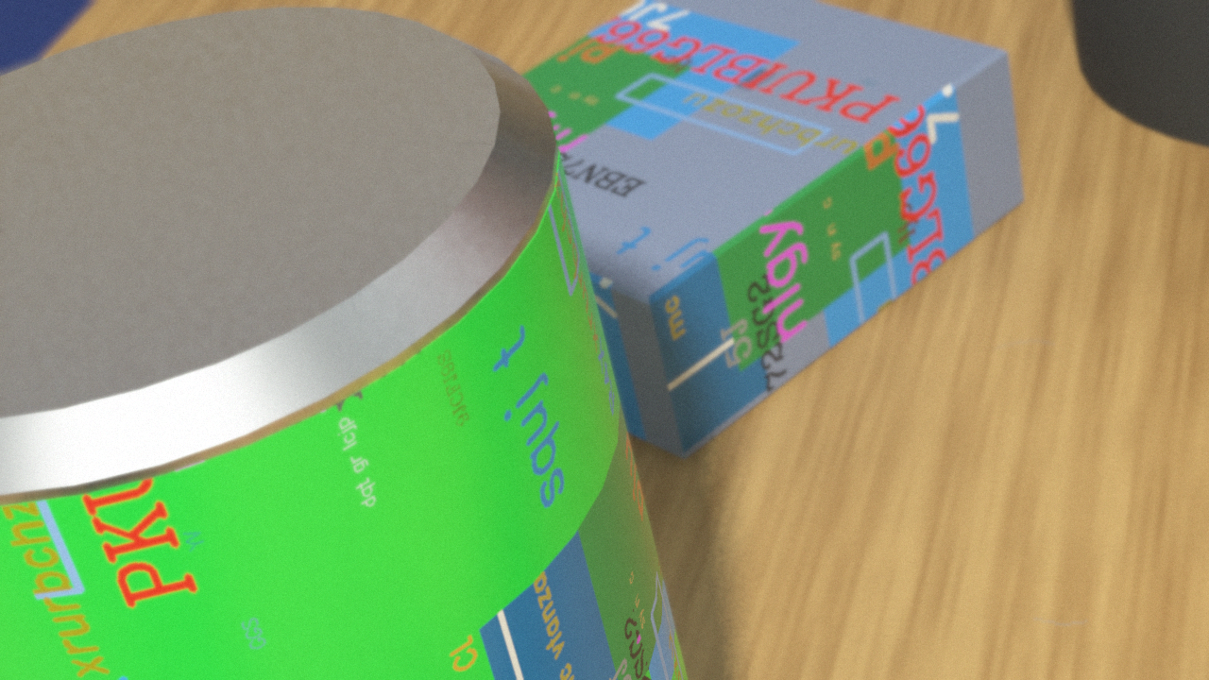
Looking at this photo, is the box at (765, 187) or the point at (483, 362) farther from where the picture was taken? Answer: box at (765, 187)
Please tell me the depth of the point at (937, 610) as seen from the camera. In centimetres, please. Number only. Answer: 28.7
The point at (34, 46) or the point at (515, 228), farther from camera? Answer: point at (34, 46)
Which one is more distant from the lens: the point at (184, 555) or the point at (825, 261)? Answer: point at (825, 261)
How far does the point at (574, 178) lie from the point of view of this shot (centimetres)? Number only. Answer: 34.0
